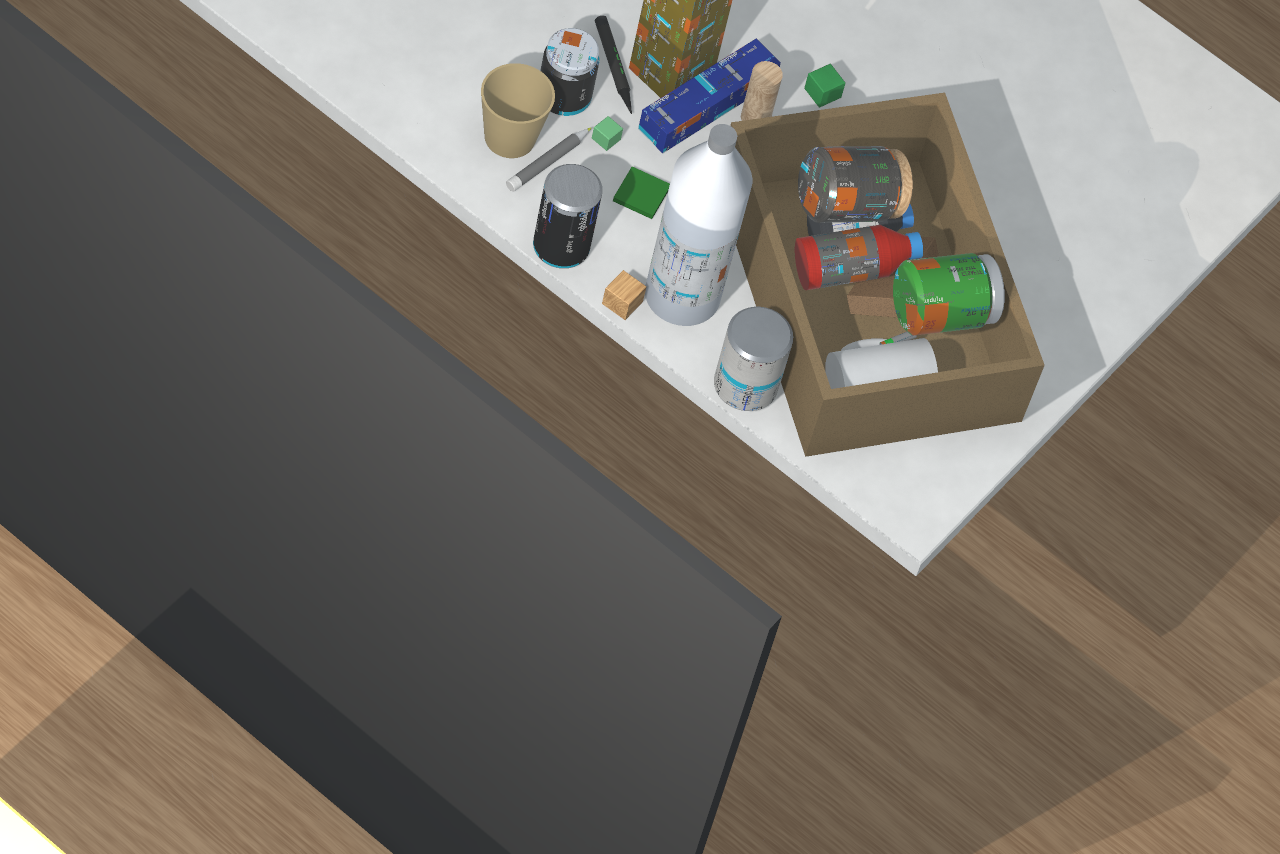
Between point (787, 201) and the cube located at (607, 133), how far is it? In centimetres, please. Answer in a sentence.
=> The estimated distance from point (787, 201) to the cube located at (607, 133) is 22 cm.
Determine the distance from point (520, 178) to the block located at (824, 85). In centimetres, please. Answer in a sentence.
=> The estimated distance from the block located at (824, 85) to point (520, 178) is 39 cm.
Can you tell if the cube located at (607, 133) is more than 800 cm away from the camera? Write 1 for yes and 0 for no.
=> 0
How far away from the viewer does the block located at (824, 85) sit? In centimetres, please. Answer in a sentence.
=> The depth of the block located at (824, 85) is 481 cm.
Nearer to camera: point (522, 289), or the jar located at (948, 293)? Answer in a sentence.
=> Measured from the camera, the closer of point (522, 289) and the jar located at (948, 293) is the jar located at (948, 293).
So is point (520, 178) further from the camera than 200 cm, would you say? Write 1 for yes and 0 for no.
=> 1
